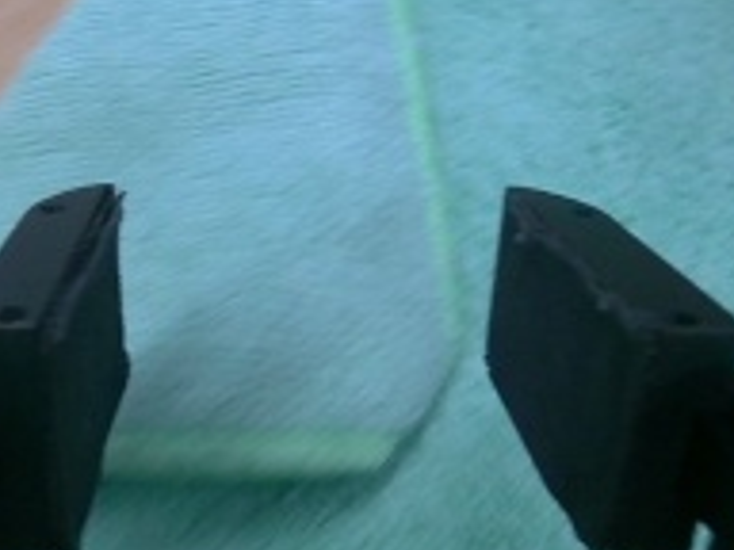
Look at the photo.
The distance from the camera to pixel <273, 166> is 165 mm.
The camera is separated from the brighter lime-green stitched hem @ <422, 93> by 177 mm.
Measured point to point, pixel <334, 238> and the brighter lime-green stitched hem @ <422, 93> are 40 mm apart.
From the viewpoint of this photo, pixel <345, 467> is 139 mm away.
